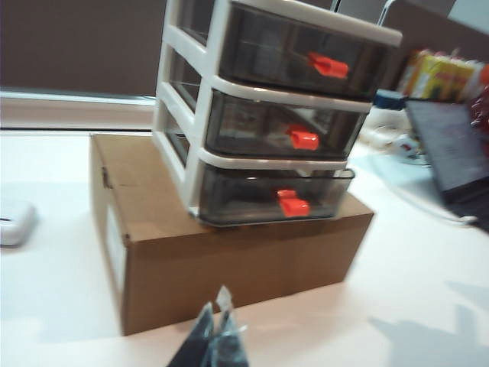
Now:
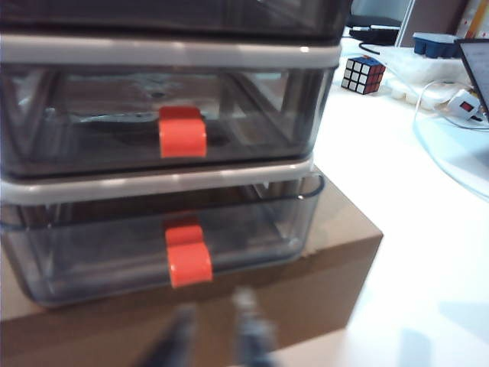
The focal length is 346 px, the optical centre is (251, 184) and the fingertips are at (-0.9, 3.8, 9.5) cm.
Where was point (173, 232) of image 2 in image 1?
[282, 192]
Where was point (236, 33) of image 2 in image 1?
[333, 93]
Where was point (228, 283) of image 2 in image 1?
[295, 230]
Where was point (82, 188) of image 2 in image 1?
[249, 162]
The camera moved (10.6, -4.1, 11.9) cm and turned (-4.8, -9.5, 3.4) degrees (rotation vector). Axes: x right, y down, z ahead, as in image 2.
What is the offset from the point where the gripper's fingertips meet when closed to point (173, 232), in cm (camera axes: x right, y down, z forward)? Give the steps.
Match in image 1: (282, 192)
Lens distortion: small
Corrected for the turn = (282, 192) rotated by (4.8, 9.5, -3.4) degrees = (341, 159)
Shift in x = 341 − 173 = 168 px
Pixels from centre = 341 − 251 = 90 px
Depth = (focal length × move right − pixels from centre × move ahead) ÷ shift = (346 × 10.6 − 90 × 11.9) ÷ 168 = (3667.6 − 1071) ÷ 168 = 2596.6 ÷ 168 = 15.5 cm
Right of the camera = (x − centre x) × depth ÷ focal length = (173 − 251) × 15.5 ÷ 346 = -3.5 cm
Down from the camera = (y − centre y) × depth ÷ focal length = (232 − 184) × 15.5 ÷ 346 = 2.2 cm
From the fingertips = (right, down, depth) − fingertips = (-3.5, 2.2, 15.5) − (-0.9, 3.8, 9.5) = (-2.6, -1.6, 6.0) cm
Between the fingers? no
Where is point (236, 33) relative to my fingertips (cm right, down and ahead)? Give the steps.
Match in image 1: (333, 93)
Lens distortion: small
Corrected for the turn = (333, 93) rotated by (4.8, 9.5, -3.4) degrees = (393, 48)
Shift in x = 393 − 236 = 157 px
Pixels from centre = 393 − 251 = 142 px
Depth = (focal length × move right − pixels from centre × move ahead) ÷ shift = (346 × 10.6 − 142 × 11.9) ÷ 157 = (3667.6 − 1689.8) ÷ 157 = 1977.8 ÷ 157 = 12.6 cm
Right of the camera = (x − centre x) × depth ÷ focal length = (236 − 251) × 12.6 ÷ 346 = -0.5 cm
Down from the camera = (y − centre y) × depth ÷ focal length = (33 − 184) × 12.6 ÷ 346 = -5.5 cm
From the fingertips = (right, down, depth) − fingertips = (-0.5, -5.5, 12.6) − (-0.9, 3.8, 9.5) = (0.4, -9.3, 3.1) cm
Between the fingers? no
